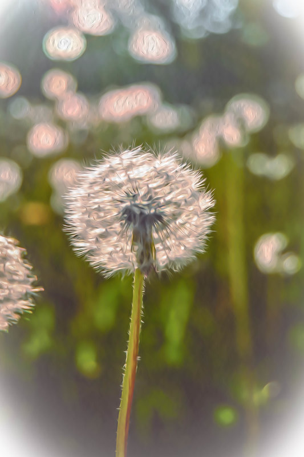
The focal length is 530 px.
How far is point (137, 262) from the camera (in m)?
0.159
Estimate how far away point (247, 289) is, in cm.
16.4
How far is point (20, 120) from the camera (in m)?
0.167
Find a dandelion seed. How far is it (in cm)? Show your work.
Location: (139, 212)
Edge pixels: (66, 217), (213, 204)
Apparent size = √((213 - 66)² + (217 - 204)²) = 148 px
Actual size ≈ 4.5 cm
Distance from the camera = focal length · actual size / apparent size = 530 · 4.5 / 148 = 16.1 cm
